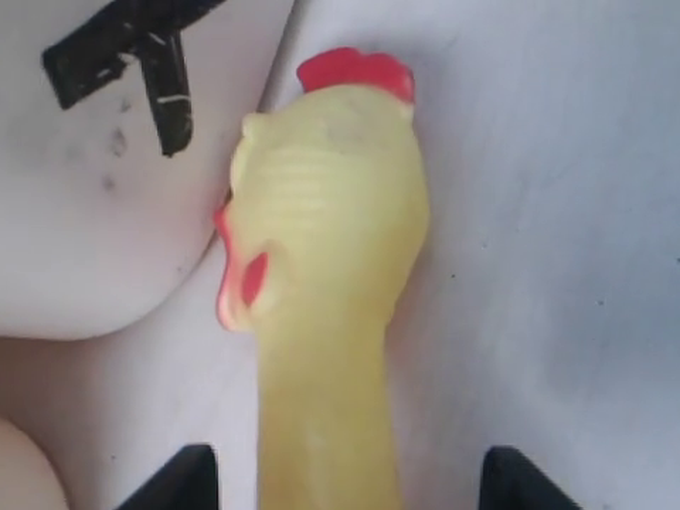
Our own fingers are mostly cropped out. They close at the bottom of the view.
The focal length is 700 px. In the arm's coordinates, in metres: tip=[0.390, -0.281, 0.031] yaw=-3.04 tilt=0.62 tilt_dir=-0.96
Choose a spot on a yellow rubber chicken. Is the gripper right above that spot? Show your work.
Yellow rubber chicken: at (322, 225)
Where the gripper would land: (366, 490)
Error right in the picture ≈ -0.010 m
Error up in the picture ≈ 0.051 m
Picture right, in the arm's axes = (cos(yaw), sin(yaw)) = (cos(-3.04), sin(-3.04)) = (-0.995, -0.101)
Picture up, in the arm's axes = (-sin(yaw), cos(yaw)) = (0.101, -0.995)
Move = error right × picture right + error up × picture up = -0.010 × (-0.995, -0.101) + 0.051 × (0.101, -0.995) = (0.015, -0.050) m
Target = tip + move = (0.390, -0.281) + (0.015, -0.050) = (0.405, -0.331) m
Length of the move = √(0.015² + (-0.050)²) = 0.052 m
Lined up (within 0.02 m)? 0.052 ≥ 0.02, so no
